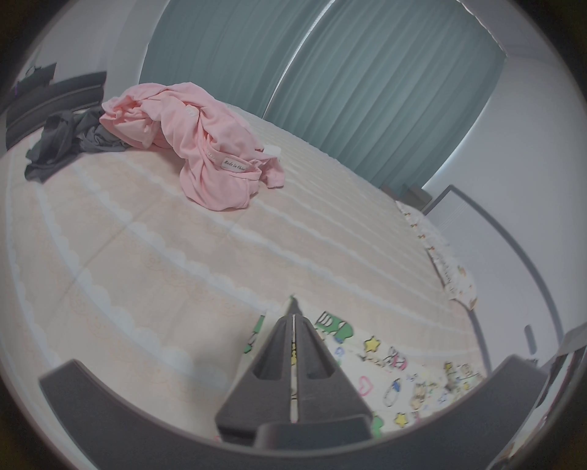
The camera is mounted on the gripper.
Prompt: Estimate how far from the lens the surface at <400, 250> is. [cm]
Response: It's about 46 cm away.

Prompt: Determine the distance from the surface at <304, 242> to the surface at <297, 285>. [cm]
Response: That's roughly 8 cm.

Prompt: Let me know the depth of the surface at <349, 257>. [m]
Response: The camera is 0.28 m from the surface at <349, 257>.

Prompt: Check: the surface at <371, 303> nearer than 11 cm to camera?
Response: No

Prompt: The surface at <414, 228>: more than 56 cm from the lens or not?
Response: Yes

